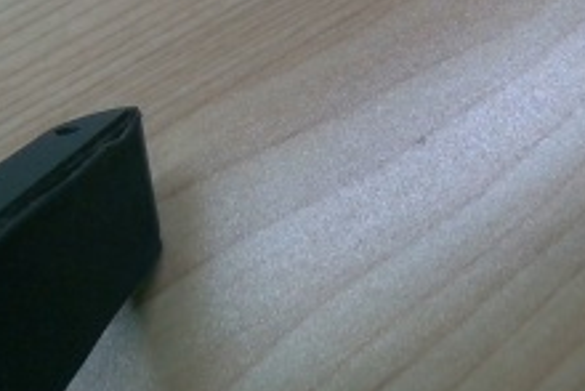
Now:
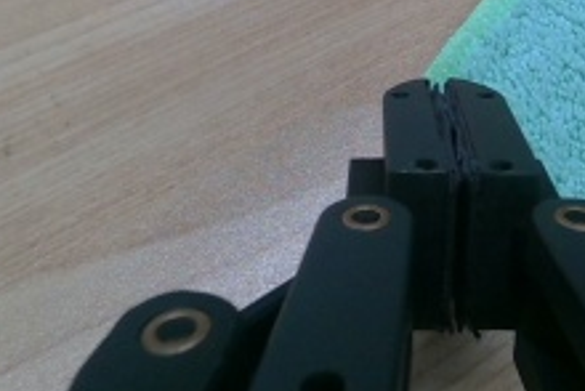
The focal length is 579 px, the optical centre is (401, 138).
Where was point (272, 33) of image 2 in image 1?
out of view
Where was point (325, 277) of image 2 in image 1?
on the gripper
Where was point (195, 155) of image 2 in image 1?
out of view
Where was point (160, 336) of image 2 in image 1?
on the gripper
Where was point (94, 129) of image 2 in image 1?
out of view
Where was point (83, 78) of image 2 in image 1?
out of view
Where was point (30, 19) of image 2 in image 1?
out of view
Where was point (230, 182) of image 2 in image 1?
out of view
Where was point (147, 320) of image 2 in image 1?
on the gripper
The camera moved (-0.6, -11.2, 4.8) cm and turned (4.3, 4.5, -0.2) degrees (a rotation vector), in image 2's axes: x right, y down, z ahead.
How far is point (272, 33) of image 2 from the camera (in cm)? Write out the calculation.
In image 1: out of view, so can't triangulate
Depth ≈ 12.5 cm
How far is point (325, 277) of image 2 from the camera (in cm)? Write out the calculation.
In image 1: it moves with the camera, so can't triangulate
Depth ≈ 6.4 cm
